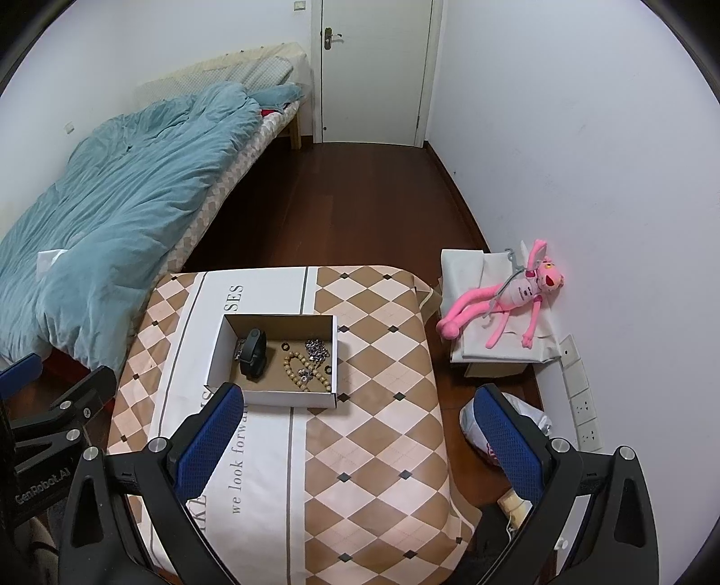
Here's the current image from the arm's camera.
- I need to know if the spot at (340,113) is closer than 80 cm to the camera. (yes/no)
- no
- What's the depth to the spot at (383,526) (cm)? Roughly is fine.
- 28 cm
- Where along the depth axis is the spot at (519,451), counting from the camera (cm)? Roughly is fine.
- 7 cm
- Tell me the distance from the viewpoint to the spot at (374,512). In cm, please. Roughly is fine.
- 29 cm
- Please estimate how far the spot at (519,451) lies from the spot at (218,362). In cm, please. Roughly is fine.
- 39 cm
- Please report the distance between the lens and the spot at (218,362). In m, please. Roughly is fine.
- 0.36 m
